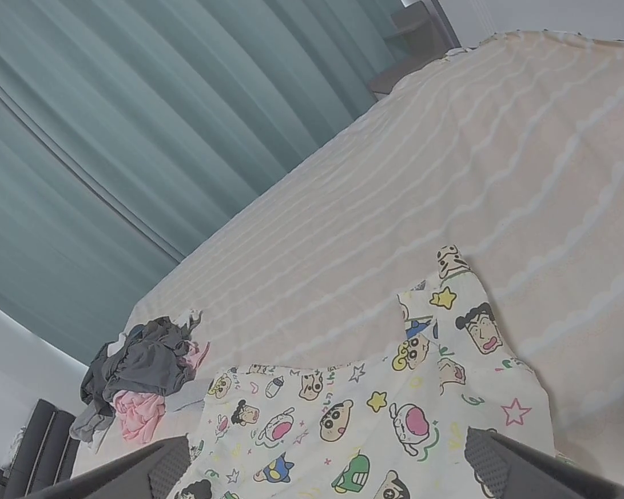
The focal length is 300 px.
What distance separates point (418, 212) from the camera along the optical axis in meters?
0.489

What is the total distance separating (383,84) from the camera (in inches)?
50.15

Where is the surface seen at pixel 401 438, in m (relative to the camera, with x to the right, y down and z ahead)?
(0.085, 0.176, 0.237)

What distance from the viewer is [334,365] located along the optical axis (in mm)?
385

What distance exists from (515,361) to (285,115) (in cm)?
140.0

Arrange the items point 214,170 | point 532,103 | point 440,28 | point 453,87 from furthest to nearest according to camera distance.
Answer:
point 214,170 > point 440,28 > point 453,87 > point 532,103

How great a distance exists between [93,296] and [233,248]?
1.494 meters

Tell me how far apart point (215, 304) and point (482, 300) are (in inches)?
26.76

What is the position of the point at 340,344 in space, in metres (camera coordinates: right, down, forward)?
(0.041, 0.134, 0.405)

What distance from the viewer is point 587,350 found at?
192 mm

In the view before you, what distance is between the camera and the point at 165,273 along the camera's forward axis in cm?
172.7

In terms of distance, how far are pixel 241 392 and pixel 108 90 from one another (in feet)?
4.914

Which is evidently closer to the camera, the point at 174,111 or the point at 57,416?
the point at 174,111

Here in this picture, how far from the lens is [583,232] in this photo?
0.819 ft

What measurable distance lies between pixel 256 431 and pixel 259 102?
1.346 metres

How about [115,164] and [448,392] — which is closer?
[448,392]

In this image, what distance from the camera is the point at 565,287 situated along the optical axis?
241mm

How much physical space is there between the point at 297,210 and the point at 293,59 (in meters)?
0.837

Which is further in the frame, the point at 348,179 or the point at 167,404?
the point at 348,179

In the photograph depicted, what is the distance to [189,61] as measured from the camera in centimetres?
117.8

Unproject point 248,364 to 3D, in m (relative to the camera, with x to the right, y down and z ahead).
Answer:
(-0.117, 0.207, 0.506)

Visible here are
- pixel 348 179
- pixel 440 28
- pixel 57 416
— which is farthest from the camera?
pixel 57 416

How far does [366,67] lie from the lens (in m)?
1.355
